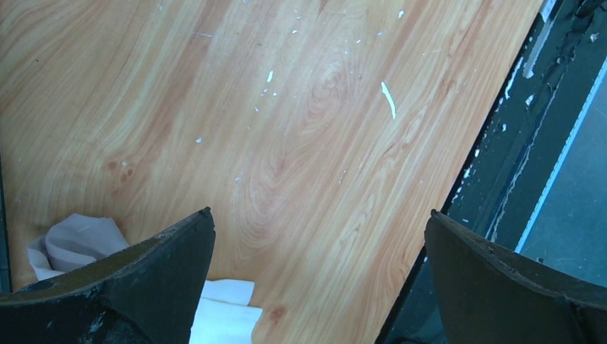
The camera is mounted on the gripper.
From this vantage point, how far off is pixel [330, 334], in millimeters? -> 341 mm
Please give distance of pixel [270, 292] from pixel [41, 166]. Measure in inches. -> 7.4 in
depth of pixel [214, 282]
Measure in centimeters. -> 28.5 cm
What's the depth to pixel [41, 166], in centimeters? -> 23.6 cm
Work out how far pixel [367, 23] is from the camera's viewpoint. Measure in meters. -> 0.294 m
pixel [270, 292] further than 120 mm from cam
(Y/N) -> Y
